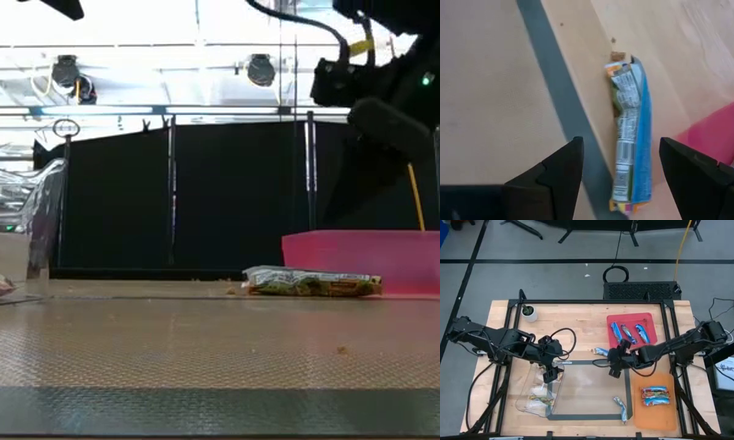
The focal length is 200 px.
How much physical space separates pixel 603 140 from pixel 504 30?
0.145 meters

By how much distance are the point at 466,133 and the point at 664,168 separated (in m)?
0.156

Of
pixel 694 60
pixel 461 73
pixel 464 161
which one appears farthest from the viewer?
pixel 694 60

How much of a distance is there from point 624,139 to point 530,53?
122mm

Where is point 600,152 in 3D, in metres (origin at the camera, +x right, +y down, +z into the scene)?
(0.012, 0.037, 0.175)

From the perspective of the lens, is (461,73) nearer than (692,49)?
Yes

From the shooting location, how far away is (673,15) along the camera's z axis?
0.233 meters

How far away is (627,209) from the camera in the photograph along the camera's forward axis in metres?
0.145

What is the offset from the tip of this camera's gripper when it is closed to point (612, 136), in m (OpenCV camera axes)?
(0.004, 0.005, 0.072)

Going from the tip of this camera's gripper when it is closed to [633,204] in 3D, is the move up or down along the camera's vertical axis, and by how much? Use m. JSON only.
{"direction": "down", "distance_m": 0.052}

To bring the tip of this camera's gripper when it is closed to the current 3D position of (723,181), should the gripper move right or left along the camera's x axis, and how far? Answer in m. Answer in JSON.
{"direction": "right", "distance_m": 0.023}

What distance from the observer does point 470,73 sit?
0.186 m

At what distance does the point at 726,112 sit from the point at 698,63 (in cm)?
6.3

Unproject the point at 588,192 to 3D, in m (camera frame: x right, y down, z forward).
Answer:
(0.002, 0.068, 0.164)

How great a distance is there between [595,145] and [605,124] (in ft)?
0.072

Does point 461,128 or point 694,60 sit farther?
point 694,60

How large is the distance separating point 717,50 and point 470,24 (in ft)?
0.882

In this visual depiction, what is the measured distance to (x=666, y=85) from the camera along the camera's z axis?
0.661 feet

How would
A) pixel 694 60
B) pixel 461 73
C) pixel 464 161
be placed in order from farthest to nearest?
pixel 694 60, pixel 461 73, pixel 464 161

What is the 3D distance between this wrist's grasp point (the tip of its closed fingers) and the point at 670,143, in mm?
26

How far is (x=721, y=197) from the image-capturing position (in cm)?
5.6

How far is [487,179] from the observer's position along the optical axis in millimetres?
160

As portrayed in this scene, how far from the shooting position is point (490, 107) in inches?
7.01

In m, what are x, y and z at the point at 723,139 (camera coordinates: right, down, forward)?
(0.138, 0.029, 0.188)

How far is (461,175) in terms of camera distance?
16.0 cm

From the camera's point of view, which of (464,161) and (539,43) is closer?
(464,161)

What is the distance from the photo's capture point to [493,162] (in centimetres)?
16.5
